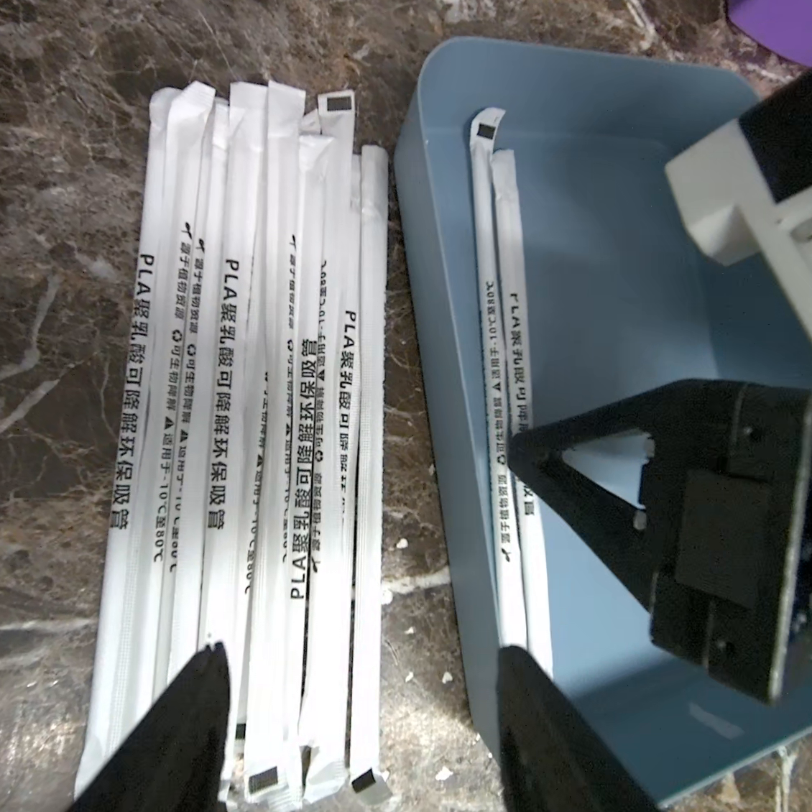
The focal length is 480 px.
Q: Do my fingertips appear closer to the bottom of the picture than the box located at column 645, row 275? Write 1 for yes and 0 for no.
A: 1
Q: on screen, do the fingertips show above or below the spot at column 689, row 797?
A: above
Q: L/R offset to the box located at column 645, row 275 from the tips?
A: right by 15cm
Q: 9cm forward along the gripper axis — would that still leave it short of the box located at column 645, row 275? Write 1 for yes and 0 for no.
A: 1
